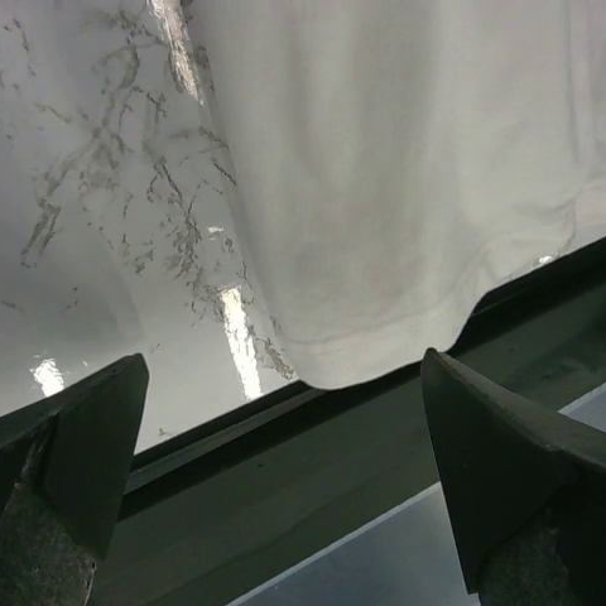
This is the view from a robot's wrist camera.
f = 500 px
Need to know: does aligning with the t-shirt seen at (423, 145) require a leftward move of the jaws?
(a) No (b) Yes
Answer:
a
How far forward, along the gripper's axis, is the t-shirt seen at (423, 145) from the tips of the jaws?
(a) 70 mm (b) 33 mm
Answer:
a
